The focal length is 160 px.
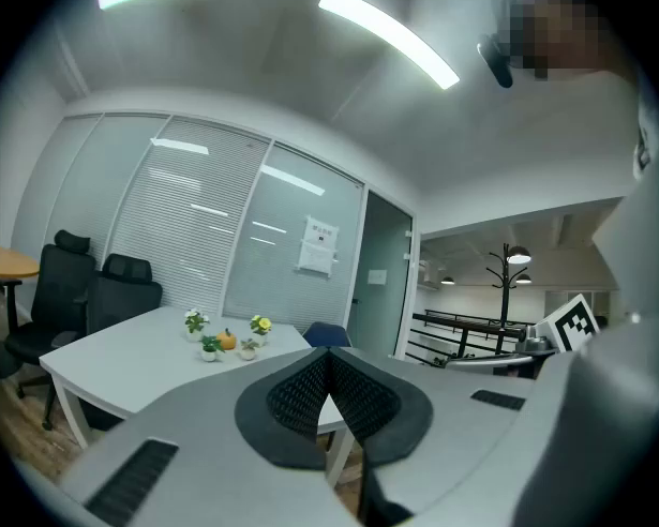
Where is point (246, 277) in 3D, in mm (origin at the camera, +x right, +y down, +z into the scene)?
(-646, 113, 1182)

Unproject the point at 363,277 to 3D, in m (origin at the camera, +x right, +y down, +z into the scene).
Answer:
(0.530, 0.224, 2.460)

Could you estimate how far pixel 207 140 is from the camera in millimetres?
1053

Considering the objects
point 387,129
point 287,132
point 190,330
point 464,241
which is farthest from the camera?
point 464,241

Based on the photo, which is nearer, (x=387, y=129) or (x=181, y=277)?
(x=181, y=277)

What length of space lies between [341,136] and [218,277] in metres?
2.074

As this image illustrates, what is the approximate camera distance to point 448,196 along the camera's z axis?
1955 millimetres

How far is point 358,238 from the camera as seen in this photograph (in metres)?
1.680

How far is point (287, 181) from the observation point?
4.564 feet

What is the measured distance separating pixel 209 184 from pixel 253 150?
0.529 m

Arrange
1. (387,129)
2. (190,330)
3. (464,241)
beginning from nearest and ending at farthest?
(190,330), (387,129), (464,241)

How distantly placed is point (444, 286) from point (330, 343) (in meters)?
3.782

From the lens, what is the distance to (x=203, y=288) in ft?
3.319

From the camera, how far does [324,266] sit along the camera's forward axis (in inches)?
58.49

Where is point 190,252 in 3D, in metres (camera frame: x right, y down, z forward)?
(-1.039, -0.088, 0.984)

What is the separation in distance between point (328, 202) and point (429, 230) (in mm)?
1542

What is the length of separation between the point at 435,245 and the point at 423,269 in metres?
0.625

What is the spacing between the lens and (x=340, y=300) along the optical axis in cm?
153.8

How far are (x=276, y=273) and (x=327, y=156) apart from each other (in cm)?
136.3

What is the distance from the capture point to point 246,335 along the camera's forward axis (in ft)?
2.740

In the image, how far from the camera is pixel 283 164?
138.2 cm

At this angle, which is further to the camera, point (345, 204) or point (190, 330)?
point (345, 204)

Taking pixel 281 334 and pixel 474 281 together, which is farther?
pixel 474 281
